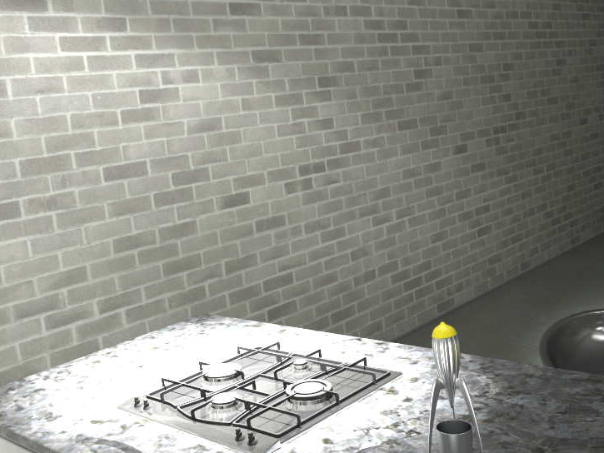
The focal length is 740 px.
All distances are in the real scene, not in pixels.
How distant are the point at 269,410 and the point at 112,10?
244 centimetres

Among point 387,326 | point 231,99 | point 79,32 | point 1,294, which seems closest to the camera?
point 1,294

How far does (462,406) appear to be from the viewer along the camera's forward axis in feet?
5.28

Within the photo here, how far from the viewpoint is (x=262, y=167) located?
4226mm

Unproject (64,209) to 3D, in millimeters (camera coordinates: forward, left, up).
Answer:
(3297, 1076, 77)

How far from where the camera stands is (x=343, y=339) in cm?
215

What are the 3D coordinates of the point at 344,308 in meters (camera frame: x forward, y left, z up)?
(4.80, -0.27, -0.53)

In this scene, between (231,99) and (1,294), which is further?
(231,99)

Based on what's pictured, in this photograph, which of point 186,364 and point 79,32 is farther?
point 79,32

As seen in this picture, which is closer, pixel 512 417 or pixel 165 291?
pixel 512 417

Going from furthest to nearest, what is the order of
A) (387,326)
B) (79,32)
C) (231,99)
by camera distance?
(387,326) > (231,99) > (79,32)

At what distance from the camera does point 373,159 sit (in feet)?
16.4

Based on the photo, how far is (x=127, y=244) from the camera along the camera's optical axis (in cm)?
356

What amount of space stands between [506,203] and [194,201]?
3.45 metres

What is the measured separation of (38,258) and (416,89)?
3150 mm

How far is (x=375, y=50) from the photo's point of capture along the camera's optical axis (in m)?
5.01

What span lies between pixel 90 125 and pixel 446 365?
2.57 m

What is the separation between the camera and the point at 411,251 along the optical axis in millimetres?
5362

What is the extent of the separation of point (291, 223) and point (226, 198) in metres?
0.54

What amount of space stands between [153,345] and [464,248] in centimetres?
400

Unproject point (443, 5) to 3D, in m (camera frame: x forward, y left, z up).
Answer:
(5.63, -1.08, 1.69)

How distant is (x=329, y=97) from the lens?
466 cm

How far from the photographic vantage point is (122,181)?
352 centimetres
